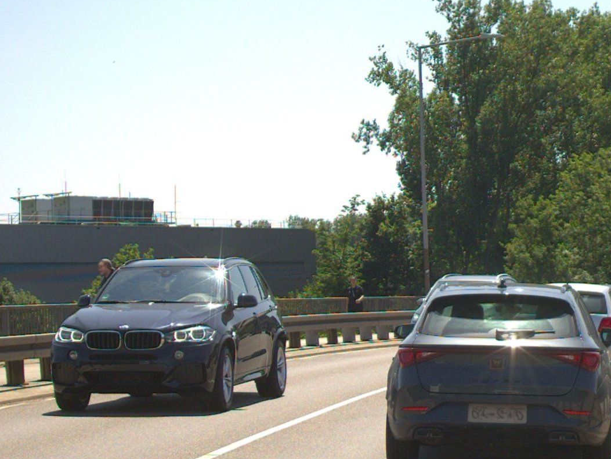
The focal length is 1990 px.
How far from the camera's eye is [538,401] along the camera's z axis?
546 inches

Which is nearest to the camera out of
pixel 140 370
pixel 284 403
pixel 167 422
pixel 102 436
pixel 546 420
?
pixel 546 420

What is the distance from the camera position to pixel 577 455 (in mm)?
13904

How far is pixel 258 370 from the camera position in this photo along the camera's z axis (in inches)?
909

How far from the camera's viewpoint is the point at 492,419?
1402 cm

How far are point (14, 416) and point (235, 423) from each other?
2.44m

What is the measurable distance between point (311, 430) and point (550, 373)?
243 inches

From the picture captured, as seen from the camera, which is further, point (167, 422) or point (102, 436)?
point (167, 422)

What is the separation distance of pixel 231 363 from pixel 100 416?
159cm

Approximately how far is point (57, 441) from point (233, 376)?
4.05m

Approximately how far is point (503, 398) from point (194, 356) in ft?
28.3

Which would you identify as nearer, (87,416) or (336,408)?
(87,416)

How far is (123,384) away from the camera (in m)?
22.4

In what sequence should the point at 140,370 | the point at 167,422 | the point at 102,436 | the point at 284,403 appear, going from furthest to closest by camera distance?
the point at 284,403 → the point at 140,370 → the point at 167,422 → the point at 102,436

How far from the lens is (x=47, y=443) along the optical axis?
1801cm

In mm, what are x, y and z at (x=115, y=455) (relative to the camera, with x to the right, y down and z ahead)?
(-1635, 1938, 17178)

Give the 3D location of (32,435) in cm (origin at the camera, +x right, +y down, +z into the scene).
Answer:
(-262, 196, 1909)

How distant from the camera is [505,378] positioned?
1406 cm

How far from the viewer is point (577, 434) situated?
13911 mm

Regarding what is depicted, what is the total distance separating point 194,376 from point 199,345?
14.4 inches

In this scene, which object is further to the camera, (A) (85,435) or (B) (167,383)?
(B) (167,383)

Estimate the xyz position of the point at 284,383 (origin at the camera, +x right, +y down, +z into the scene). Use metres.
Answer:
(-0.27, 1.94, 25.27)

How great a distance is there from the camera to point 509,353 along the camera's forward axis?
1435cm
